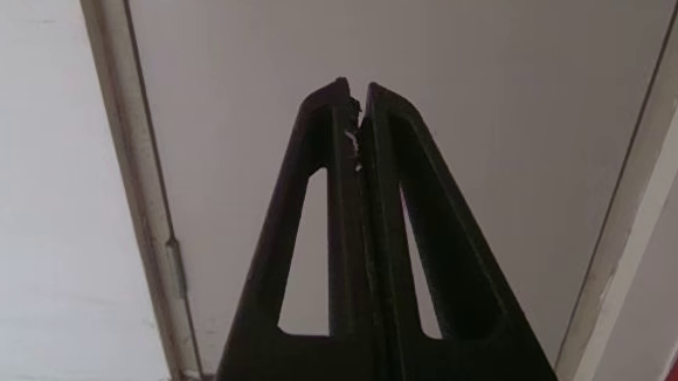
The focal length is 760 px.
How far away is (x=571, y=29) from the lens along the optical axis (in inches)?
27.52

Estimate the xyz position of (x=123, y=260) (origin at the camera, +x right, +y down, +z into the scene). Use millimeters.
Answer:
(-252, 80, 876)

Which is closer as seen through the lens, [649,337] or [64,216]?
[64,216]

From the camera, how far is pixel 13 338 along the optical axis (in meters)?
0.983

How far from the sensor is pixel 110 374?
104.2 cm

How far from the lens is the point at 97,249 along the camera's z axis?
86.3cm

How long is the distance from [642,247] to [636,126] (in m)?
0.147

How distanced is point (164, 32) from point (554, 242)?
1.636ft

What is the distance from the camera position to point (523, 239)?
890mm

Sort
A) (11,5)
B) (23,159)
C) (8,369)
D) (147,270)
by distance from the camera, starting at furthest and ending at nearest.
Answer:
(8,369) → (147,270) → (23,159) → (11,5)

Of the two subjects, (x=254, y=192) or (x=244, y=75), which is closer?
(x=244, y=75)

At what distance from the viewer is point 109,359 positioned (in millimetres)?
1015

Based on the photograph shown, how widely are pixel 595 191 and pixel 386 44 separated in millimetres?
295

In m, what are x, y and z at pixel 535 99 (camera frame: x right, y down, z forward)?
(0.190, -0.090, 0.754)

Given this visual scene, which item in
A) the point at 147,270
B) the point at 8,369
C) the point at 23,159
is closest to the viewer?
the point at 23,159

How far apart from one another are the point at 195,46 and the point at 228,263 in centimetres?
31.1

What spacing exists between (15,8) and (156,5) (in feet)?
0.404

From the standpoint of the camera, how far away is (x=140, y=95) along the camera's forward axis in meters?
0.752

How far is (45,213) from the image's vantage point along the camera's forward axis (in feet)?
2.700

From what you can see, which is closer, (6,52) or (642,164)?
(6,52)

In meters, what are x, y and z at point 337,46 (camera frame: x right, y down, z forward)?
(-0.003, -0.136, 0.712)

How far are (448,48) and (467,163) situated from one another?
5.67 inches

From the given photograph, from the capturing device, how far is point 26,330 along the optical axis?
3.183 ft
